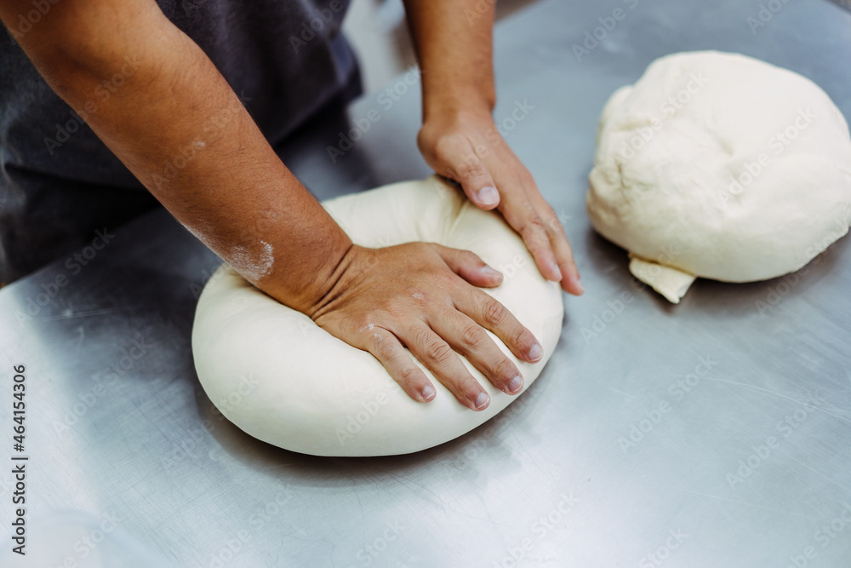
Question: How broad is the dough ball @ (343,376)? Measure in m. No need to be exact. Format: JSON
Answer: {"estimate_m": 0.29}

